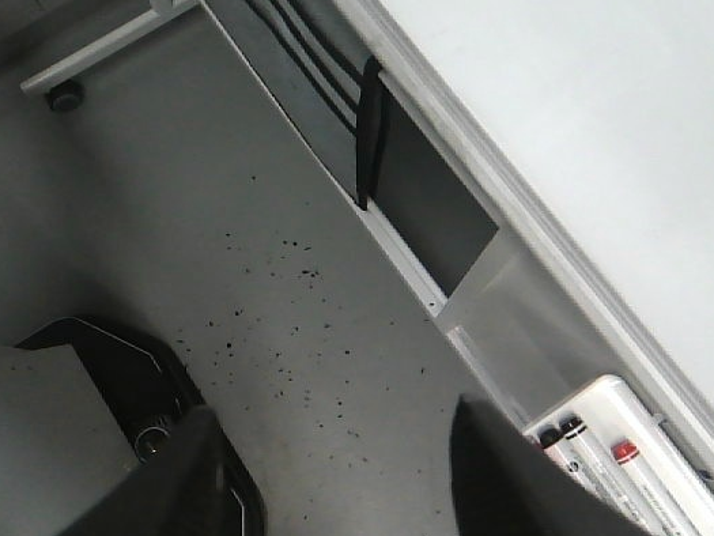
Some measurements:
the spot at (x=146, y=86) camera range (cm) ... 119.0
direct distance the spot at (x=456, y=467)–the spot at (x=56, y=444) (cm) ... 74.6
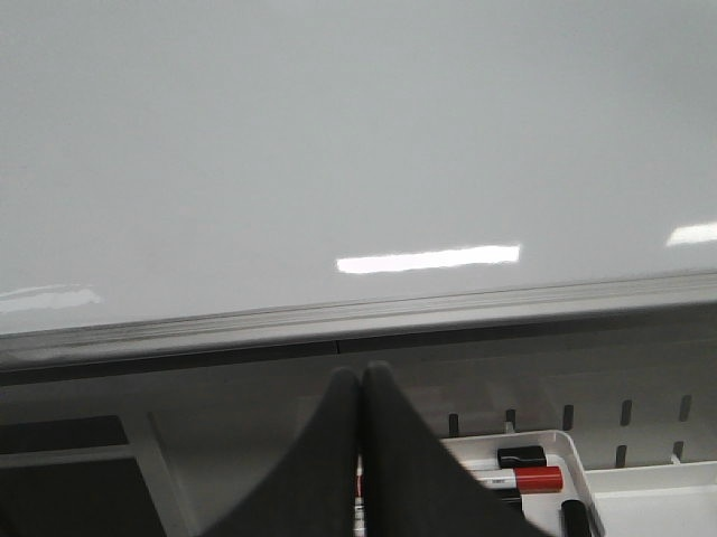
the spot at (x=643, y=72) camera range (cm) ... 31.1
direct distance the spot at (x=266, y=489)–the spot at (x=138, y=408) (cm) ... 33.9
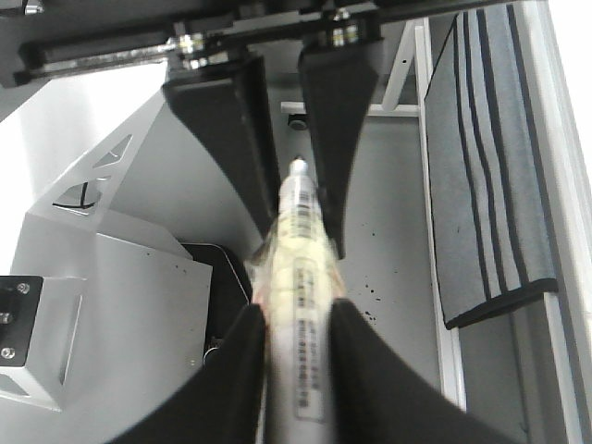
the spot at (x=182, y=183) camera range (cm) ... 120.7
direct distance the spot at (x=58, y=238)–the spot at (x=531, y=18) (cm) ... 53.3
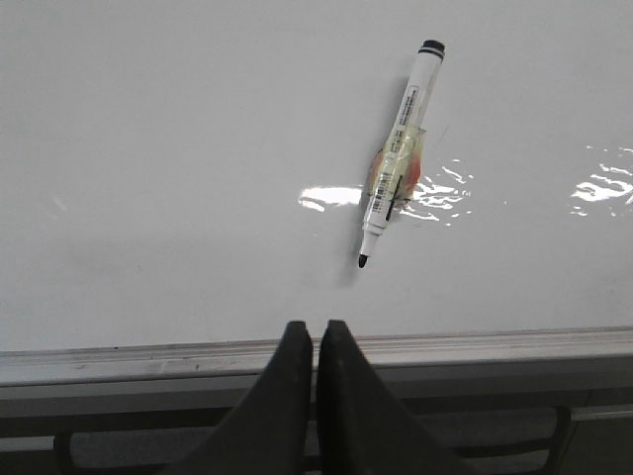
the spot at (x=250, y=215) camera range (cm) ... 29.8
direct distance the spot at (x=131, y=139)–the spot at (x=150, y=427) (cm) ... 21.9
